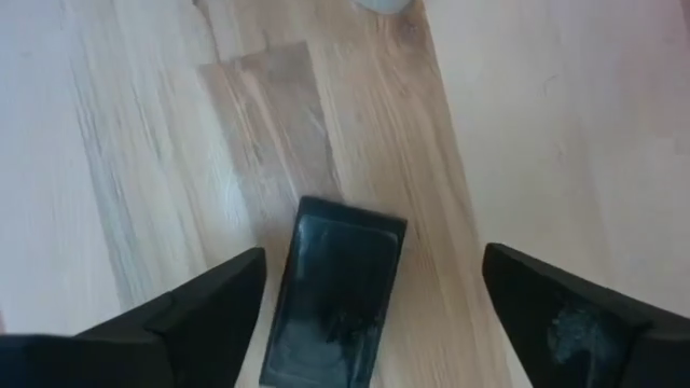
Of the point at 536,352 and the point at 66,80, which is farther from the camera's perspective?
the point at 66,80

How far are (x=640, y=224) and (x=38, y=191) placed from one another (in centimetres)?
21.8

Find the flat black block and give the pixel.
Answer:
(336, 290)

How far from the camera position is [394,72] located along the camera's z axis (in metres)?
0.124

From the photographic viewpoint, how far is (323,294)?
112 mm

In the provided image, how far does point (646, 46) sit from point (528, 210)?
0.072 meters

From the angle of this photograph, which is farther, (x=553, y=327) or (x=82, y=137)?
(x=82, y=137)

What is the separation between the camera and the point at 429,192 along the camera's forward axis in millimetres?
124

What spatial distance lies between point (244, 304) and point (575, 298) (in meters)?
0.075

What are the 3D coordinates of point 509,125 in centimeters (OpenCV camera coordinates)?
(5.8, -2.6, 12.4)

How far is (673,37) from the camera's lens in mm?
122

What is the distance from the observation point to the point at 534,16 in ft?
0.405

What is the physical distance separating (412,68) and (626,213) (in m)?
0.092

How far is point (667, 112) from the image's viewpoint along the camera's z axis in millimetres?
123

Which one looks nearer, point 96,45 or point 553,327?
point 553,327

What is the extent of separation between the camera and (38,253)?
0.126 m

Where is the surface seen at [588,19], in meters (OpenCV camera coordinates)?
(0.086, -0.063, 0.123)

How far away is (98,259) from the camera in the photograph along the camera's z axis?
0.126 m
